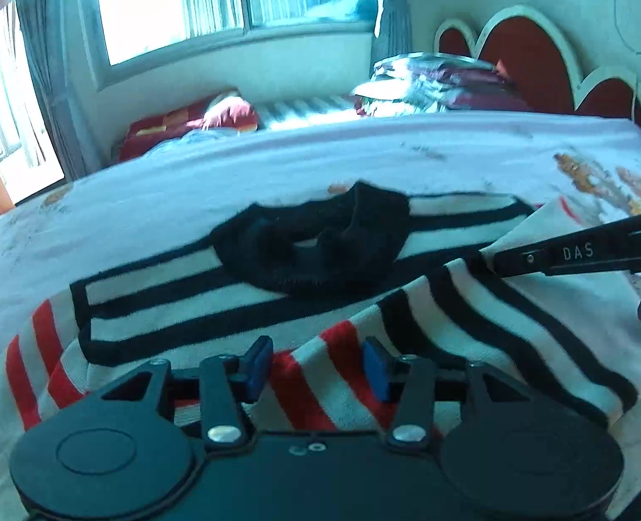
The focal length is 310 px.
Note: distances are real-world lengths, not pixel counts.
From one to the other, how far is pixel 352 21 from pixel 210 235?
185.3 cm

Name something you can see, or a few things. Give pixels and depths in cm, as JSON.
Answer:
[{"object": "bed", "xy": [283, 170], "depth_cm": 32.4}, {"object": "striped garment", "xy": [178, 288], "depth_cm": 20.3}]

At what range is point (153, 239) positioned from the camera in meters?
0.251

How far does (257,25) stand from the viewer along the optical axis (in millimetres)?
1383

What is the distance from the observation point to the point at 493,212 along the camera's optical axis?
0.811 feet

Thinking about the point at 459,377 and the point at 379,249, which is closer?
the point at 459,377

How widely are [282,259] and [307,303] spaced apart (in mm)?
41

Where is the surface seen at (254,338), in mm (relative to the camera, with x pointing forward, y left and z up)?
(175, 39, -45)

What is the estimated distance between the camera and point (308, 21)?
1411 millimetres

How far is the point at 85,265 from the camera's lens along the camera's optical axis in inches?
9.13

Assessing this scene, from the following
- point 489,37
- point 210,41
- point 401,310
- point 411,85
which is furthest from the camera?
point 210,41

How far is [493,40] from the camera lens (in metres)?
1.115

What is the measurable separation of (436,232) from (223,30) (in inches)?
68.90

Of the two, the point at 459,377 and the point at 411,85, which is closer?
the point at 459,377

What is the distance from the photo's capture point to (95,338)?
16.8 centimetres

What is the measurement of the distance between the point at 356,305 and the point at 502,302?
0.315ft

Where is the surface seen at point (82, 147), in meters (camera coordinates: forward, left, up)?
(1.249, 1.286, 0.623)

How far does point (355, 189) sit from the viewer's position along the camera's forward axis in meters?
0.267
